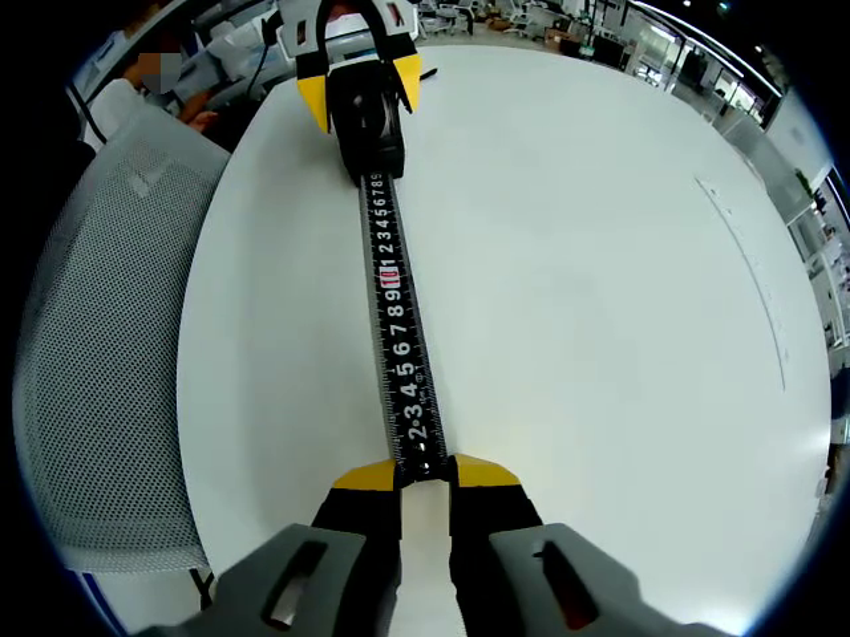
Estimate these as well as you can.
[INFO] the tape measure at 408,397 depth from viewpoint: 12.4 centimetres
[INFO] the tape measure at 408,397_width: 2.4 centimetres
